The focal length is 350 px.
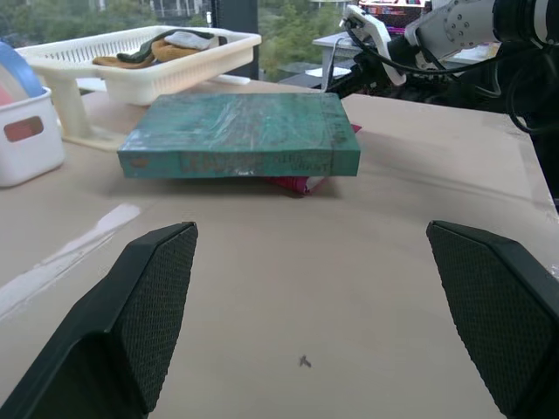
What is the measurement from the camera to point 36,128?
0.350 m

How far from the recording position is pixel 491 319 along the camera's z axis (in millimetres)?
72

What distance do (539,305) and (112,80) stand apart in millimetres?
485

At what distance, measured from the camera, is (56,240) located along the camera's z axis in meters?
0.288

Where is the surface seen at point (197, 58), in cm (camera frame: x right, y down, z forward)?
(-11.3, -21.6, 47.8)

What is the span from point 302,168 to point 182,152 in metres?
0.116

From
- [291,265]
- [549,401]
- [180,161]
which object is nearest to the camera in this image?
[549,401]

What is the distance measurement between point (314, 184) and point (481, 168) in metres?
0.224

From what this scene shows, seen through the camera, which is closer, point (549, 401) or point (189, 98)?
point (549, 401)

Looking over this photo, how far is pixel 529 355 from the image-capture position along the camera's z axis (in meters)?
0.062

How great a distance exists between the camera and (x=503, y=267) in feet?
0.226

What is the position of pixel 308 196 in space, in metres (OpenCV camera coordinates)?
(0.031, -0.015, 0.353)

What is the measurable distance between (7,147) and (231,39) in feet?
1.513

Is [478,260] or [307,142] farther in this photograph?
[307,142]

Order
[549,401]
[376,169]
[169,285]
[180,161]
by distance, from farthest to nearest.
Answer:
[376,169] > [180,161] > [169,285] > [549,401]

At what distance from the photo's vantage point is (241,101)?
1.440 ft

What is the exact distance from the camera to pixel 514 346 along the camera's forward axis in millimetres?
65

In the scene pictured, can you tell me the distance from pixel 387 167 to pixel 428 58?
143 mm

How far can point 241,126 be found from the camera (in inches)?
14.69

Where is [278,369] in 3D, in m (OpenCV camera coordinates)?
(0.000, 0.092, 0.197)

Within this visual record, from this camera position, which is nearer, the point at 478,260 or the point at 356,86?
the point at 478,260

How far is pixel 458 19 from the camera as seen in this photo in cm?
37.0

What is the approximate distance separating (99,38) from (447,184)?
0.575 meters
